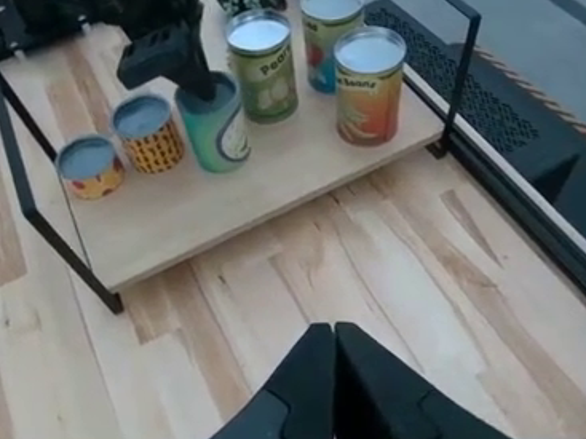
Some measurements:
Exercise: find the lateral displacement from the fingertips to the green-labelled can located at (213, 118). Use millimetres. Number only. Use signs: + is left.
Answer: 78
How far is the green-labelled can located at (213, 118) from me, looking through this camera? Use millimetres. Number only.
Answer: 508
